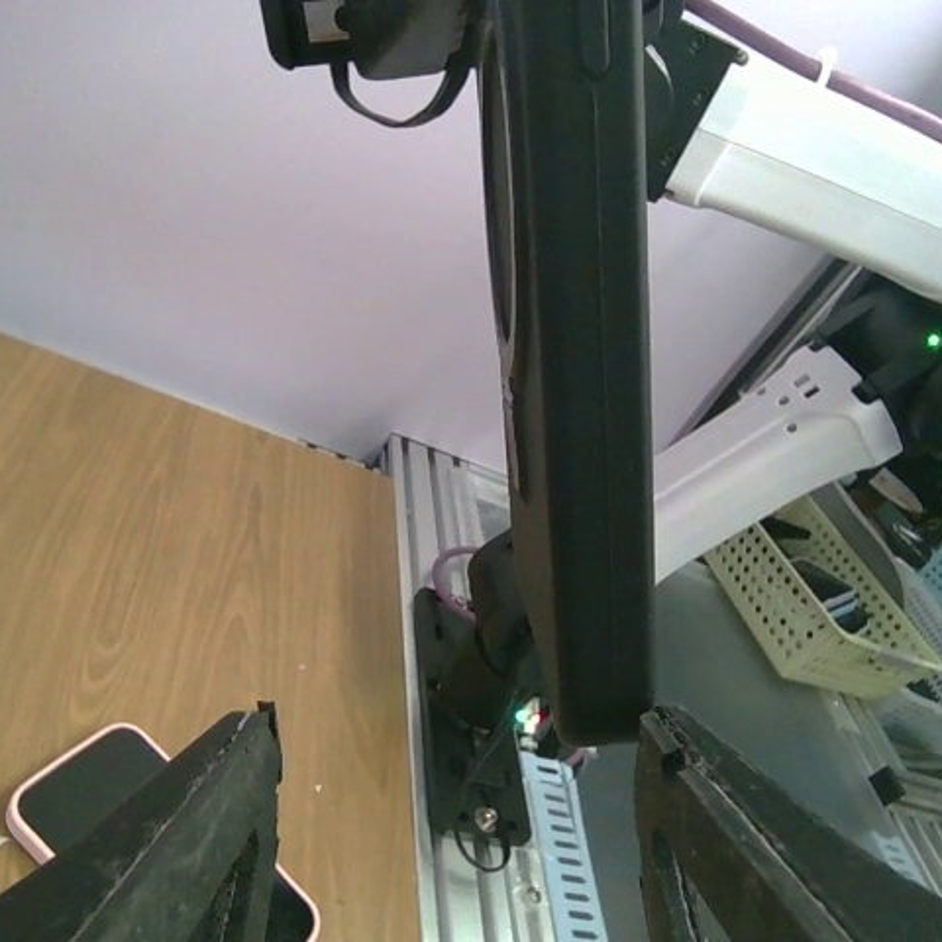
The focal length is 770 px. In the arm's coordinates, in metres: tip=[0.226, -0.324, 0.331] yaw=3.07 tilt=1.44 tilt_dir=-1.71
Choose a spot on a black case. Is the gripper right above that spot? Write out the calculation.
Black case: at (562, 63)
Spot straight below the gripper: below the picture
Gap right in the picture ≈ -0.024 m
Gap up in the picture ≈ 0.031 m
Picture right, in the arm's axes = (cos(yaw), sin(yaw)) = (cos(3.07), sin(3.07)) = (-0.997, 0.072)
Picture up, in the arm's axes = (-sin(yaw), cos(yaw)) = (-0.072, -0.997)
Move = gap right × picture right + gap up × picture up = -0.024 × (-0.997, 0.072) + 0.031 × (-0.072, -0.997) = (0.022, -0.033) m
Goal = tip + move = (0.226, -0.324) + (0.022, -0.033) = (0.248, -0.357) m
Distance to move = √(0.022² + (-0.033)²) = 0.040 m
Lined up (within 0.02 m)? 0.040 ≥ 0.02, so no
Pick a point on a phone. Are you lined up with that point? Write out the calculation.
Phone: at (65, 799)
Spot straight below the gripper: below the picture
Gap right in the picture ≈ -0.047 m
Gap up in the picture ≈ 0.154 m
Picture right, in the arm's axes = (cos(yaw), sin(yaw)) = (cos(3.07), sin(3.07)) = (-0.997, 0.072)
Picture up, in the arm's axes = (-sin(yaw), cos(yaw)) = (-0.072, -0.997)
Move = gap right × picture right + gap up × picture up = -0.047 × (-0.997, 0.072) + 0.154 × (-0.072, -0.997) = (0.036, -0.157) m
Goal = tip + move = (0.226, -0.324) + (0.036, -0.157) = (0.262, -0.481) m
Distance to move = √(0.036² + (-0.157)²) = 0.161 m
Lined up (within 0.02 m)? 0.161 ≥ 0.02, so no
